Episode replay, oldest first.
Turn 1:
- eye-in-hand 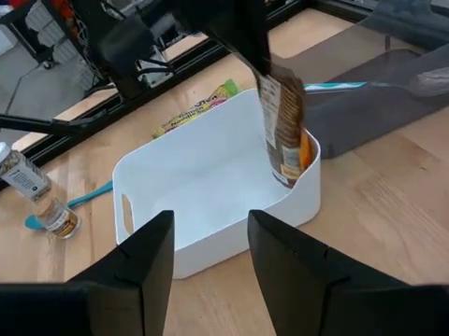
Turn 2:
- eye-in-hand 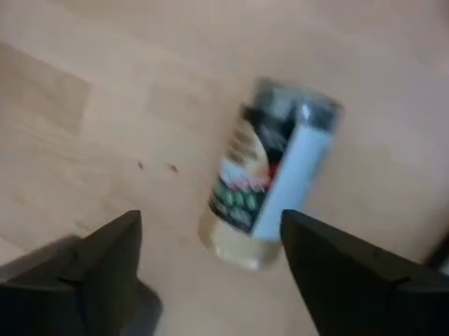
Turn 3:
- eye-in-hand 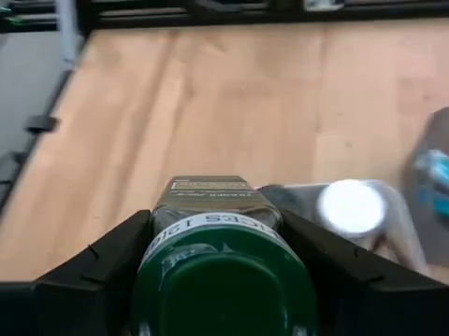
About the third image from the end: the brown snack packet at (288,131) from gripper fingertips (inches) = 6.1
